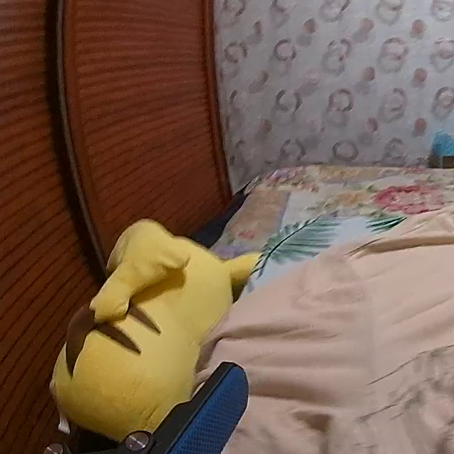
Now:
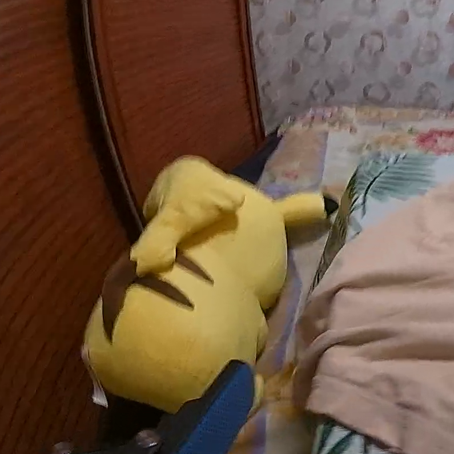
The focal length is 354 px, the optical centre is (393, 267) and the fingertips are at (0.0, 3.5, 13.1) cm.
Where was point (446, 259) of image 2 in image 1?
[311, 314]
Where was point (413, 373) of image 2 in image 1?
[253, 406]
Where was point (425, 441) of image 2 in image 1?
out of view
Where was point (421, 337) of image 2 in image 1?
[269, 379]
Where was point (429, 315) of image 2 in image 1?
[281, 361]
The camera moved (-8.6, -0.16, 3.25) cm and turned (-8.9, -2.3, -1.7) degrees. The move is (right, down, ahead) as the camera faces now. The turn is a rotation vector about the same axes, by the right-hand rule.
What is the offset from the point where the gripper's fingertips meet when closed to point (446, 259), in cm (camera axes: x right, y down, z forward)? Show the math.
Match in image 1: (311, 314)
Lens distortion: small
Without the rotation = (311, 314) rotated by (8.9, 2.3, 1.7) degrees = (326, 256)
Disparity in x = 326 − 446 = -120 px
Pixels from centre = 326 − 393 = -67 px
Depth = (focal length × move right − pixels from centre × move ahead) / disparity = (354 × (-8.6) − (-67) × 3.25) / (-120) = (-3044.4 − (-217.75)) / (-120) = -2826.65 / (-120) = 23.6 cm
Right of the camera = (x − centre x) × depth / focal length = (446 − 393) × 23.6 / 354 = 3.5 cm
Down from the camera = (y − centre y) × depth / focal length = (259 − 267) × 23.6 / 354 = -0.5 cm
Offset = (right, down, depth) − fingertips = (3.5, -0.5, 23.6) − (0.0, 3.5, 13.1) = (3.5, -4.0, 10.5) cm
Between the fingers? no
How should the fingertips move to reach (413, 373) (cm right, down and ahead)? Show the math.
Match in image 1: (253, 406)
Lens distortion: too large to triangulate
Estimated depth ≈ 16.8 cm
Right of the camera ≈ 1.0 cm
Down from the camera ≈ 5.2 cm
Offset = (right, down, depth) − fingertips = (1.0, 5.2, 16.8) − (0.0, 3.5, 13.1) = (1.0, 1.7, 3.7) cm
Between the fingers? no
